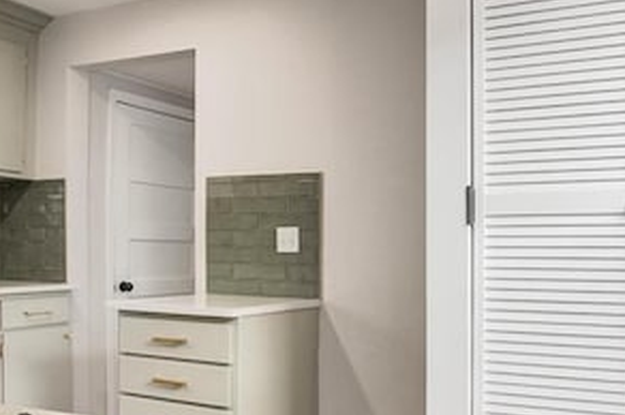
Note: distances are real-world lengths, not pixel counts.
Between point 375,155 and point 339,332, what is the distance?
0.80m

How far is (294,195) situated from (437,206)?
4.51ft

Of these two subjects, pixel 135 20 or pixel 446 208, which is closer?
pixel 446 208

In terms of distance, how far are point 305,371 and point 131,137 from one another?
80.7 inches

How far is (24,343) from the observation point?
3.58 metres

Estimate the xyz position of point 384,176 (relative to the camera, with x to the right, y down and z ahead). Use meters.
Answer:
(0.32, -0.13, 2.91)

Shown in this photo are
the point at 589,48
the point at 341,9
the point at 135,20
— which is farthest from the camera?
the point at 135,20

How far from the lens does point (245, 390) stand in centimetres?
256

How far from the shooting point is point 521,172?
1.75 m

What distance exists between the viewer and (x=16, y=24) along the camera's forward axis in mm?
3997

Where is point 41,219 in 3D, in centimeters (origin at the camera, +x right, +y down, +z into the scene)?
(-149, 8, 403)

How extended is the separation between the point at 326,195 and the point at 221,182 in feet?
1.94

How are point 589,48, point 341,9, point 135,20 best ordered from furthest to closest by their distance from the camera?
point 135,20, point 341,9, point 589,48

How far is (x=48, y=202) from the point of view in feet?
13.2

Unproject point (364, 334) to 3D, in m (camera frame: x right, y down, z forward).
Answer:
(0.24, 0.56, 2.90)

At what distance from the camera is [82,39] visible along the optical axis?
3977 mm

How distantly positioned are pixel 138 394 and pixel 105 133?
1.84 m

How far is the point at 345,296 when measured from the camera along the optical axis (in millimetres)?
2967

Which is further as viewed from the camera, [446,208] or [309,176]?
[309,176]

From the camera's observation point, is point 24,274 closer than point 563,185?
No

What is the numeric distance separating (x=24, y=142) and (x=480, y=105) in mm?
3001

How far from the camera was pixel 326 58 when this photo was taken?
3106 millimetres

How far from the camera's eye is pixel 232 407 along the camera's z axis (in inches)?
98.8
